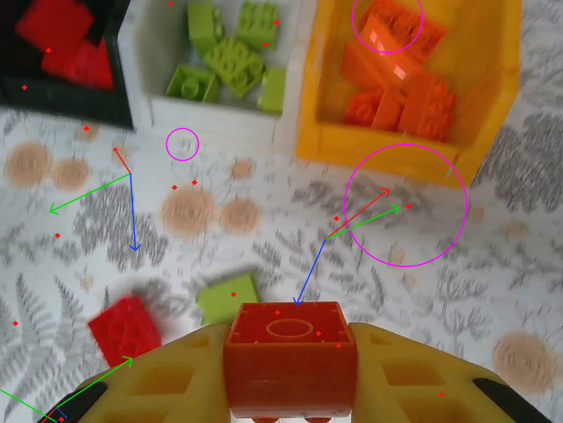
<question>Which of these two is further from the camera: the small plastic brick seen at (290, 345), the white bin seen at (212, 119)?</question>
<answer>Farther: the white bin</answer>
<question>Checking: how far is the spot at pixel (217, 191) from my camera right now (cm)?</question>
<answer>I'd say 27.0 cm.</answer>
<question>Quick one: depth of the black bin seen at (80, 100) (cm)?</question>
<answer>24.7 cm from the camera.</answer>
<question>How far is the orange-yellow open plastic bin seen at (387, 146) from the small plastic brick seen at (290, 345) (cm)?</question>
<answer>~18.1 cm</answer>
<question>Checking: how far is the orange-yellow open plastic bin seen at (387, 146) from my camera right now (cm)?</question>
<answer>The depth is 22.6 cm.</answer>
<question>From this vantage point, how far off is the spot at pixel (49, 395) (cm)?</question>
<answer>Approximately 24.4 cm.</answer>
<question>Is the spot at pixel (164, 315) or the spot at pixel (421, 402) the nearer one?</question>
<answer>The spot at pixel (421, 402).</answer>
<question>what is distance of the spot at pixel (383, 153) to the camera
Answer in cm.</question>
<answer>Looks like 22.9 cm.</answer>
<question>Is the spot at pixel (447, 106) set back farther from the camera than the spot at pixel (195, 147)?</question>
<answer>No</answer>
